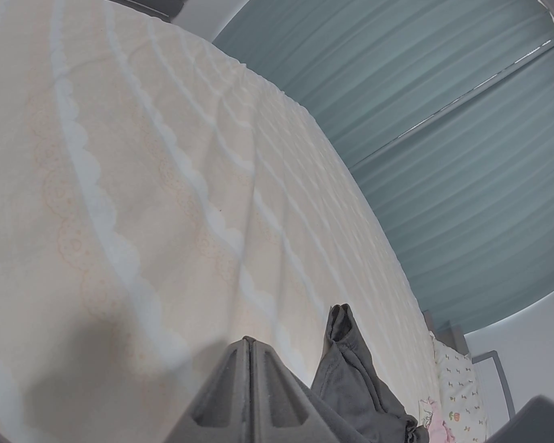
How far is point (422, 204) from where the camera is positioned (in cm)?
129.2

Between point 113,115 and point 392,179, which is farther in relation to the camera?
point 392,179

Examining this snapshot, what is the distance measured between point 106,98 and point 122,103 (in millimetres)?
14

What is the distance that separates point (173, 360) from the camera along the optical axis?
81 millimetres

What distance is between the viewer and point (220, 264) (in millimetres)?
134

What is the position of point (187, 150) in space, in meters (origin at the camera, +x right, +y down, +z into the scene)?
(-0.076, -0.062, 0.166)

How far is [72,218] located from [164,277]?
0.057 meters

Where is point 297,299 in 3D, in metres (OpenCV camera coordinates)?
(0.020, 0.071, 0.186)

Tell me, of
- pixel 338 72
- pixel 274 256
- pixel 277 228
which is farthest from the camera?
pixel 338 72

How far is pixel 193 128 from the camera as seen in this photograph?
0.190m

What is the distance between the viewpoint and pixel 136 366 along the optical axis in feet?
0.218

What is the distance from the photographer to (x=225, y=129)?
23.9 centimetres

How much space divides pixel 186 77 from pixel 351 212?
503mm

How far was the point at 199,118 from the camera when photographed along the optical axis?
0.684ft

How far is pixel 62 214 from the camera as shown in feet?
0.226

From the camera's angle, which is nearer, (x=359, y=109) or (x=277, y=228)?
(x=277, y=228)

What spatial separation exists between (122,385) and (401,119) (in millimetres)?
1648

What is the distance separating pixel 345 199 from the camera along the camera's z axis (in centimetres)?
60.9

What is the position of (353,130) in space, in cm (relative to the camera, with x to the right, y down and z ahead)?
(53.7, -63.4, 138.0)

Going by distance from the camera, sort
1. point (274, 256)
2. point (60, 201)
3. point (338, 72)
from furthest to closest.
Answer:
point (338, 72)
point (274, 256)
point (60, 201)

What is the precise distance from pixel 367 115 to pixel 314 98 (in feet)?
1.302

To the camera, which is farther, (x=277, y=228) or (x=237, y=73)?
(x=237, y=73)

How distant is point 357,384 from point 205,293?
19.1 centimetres
